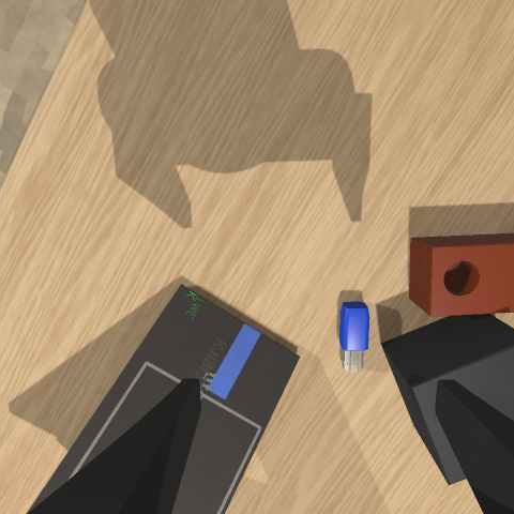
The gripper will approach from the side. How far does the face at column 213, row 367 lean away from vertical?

58 degrees

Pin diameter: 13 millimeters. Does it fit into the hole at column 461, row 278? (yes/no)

Yes

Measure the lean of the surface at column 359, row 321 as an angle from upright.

88 degrees

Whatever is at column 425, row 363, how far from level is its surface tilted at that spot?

90 degrees

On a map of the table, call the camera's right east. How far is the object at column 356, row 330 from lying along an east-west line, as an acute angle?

89 degrees

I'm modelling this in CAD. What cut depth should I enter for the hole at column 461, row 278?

17 millimeters

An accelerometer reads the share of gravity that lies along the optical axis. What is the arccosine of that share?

12 degrees

